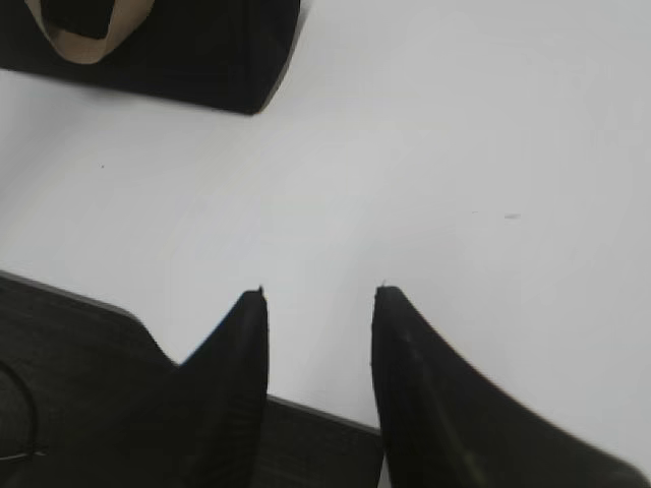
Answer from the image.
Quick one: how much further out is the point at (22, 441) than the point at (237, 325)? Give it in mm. 884 millimeters
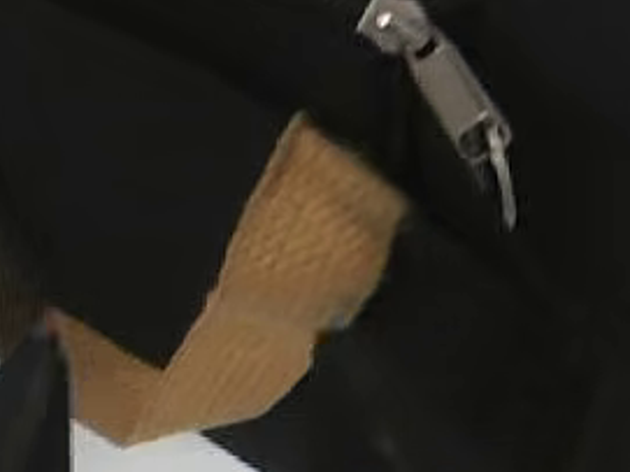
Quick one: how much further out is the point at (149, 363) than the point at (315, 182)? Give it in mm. 124 millimeters
